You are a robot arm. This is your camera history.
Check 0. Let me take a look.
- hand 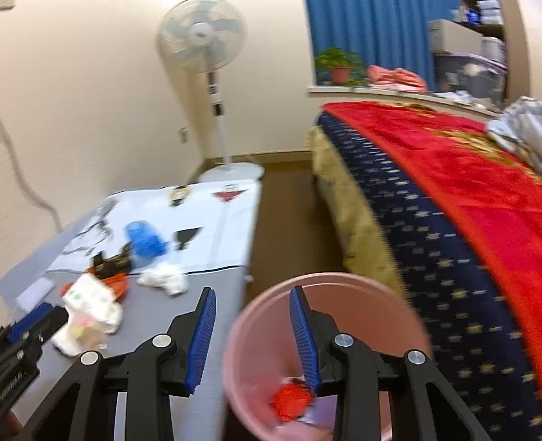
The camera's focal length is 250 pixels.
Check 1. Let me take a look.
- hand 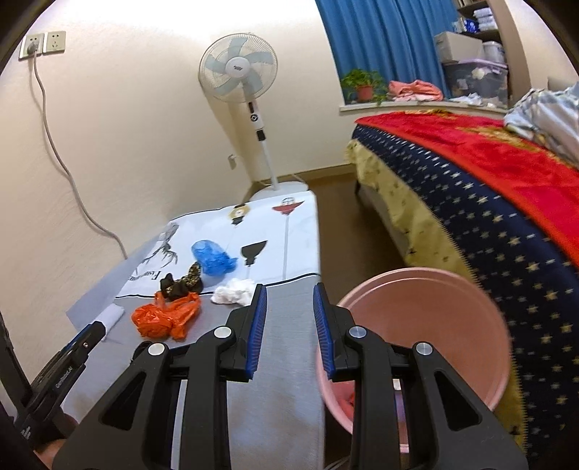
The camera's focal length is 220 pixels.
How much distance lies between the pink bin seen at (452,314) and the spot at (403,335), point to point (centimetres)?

10.1 centimeters

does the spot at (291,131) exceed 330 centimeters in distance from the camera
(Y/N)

N

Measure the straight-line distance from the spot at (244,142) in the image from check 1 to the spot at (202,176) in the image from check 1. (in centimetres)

It comes to 66.3 centimeters.

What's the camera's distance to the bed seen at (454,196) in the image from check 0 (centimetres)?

I'd estimate 25.6 centimeters.

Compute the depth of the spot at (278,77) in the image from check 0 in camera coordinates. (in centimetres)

It's roughly 134.3 centimeters from the lens.

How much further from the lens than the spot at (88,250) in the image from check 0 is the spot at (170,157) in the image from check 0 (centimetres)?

The spot at (170,157) in the image from check 0 is farther by 70.1 centimeters.

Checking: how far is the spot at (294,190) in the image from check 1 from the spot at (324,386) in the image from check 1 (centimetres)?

Just about 129.7 centimeters.

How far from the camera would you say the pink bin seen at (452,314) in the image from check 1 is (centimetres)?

I'd say 25.5 centimeters.

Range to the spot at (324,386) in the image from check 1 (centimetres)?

I'd say 18.9 centimeters.

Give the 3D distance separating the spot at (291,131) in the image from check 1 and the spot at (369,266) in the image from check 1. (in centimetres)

I get 106.8 centimeters.

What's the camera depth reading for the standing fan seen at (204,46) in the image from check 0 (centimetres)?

Depth: 97.2 centimeters.

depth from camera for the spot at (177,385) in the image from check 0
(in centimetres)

5.5 centimeters from the camera.

